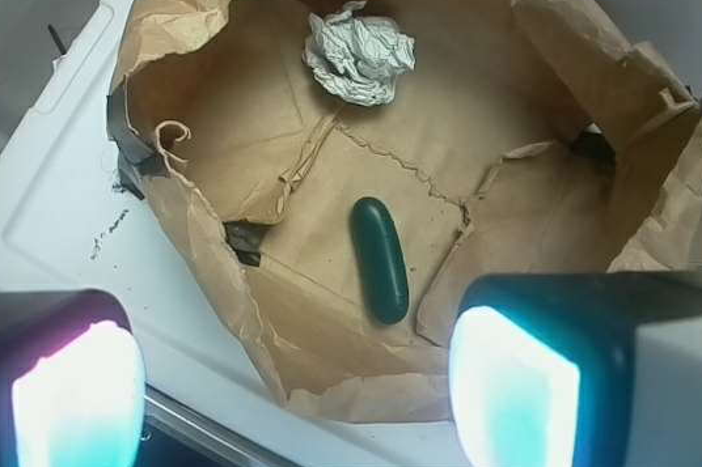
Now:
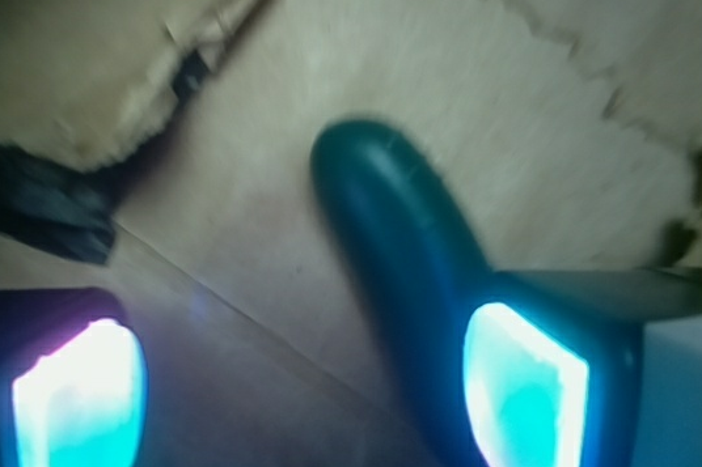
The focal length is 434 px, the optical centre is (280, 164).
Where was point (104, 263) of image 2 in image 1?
[257, 265]
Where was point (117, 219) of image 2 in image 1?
[261, 248]
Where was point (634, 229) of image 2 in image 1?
[444, 233]
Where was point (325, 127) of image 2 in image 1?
[334, 207]
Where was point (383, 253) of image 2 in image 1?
[360, 248]
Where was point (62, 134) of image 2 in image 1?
[240, 217]
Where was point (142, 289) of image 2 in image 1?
[273, 274]
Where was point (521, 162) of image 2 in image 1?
[403, 213]
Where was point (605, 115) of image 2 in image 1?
[429, 194]
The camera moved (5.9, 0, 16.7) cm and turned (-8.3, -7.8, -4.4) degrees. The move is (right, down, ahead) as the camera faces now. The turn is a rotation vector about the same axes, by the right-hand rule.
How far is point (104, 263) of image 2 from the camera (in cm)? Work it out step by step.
In image 1: (257, 265)
Lens distortion: small
Without the rotation = (257, 265) rotated by (8.3, 7.8, 4.4) degrees = (311, 201)
Parallax in x = 311 − 104 = 207 px
Pixels from centre = 311 − 280 = 31 px
Depth = (focal length × move right − pixels from centre × move ahead) / parallax = (434 × 5.9 − 31 × 16.7) / 207 = (2560.6 − 517.7) / 207 = 2042.9 / 207 = 9.9 cm
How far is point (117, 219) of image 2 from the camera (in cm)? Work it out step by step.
In image 1: (261, 248)
Lens distortion: small
Without the rotation = (261, 248) rotated by (8.3, 7.8, 4.4) degrees = (316, 185)
Parallax in x = 316 − 117 = 199 px
Pixels from centre = 316 − 280 = 36 px
Depth = (focal length × move right − pixels from centre × move ahead) / parallax = (434 × 5.9 − 36 × 16.7) / 199 = (2560.6 − 601.2) / 199 = 1959.4 / 199 = 9.8 cm
